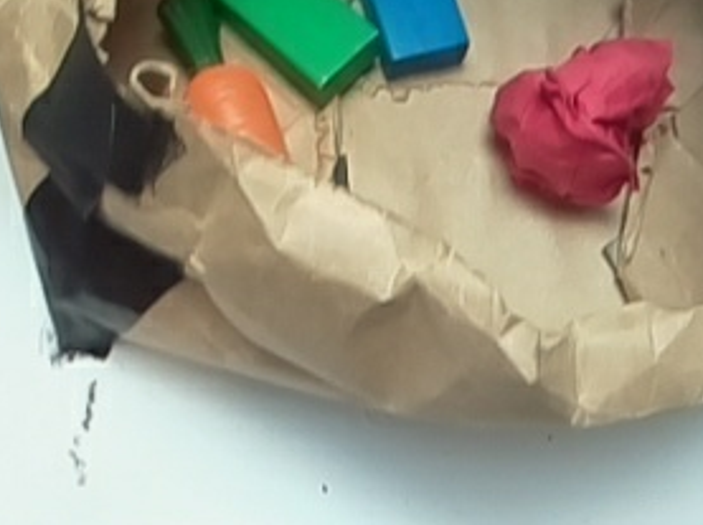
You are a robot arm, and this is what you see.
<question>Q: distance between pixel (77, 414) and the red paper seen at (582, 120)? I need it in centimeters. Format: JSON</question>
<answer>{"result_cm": 19.6}</answer>
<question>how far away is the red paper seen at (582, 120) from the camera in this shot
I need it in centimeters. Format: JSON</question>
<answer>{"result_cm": 27.7}</answer>
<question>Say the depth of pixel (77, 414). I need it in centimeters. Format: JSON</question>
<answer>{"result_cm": 28.6}</answer>
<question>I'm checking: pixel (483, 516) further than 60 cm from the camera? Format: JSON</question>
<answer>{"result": false}</answer>
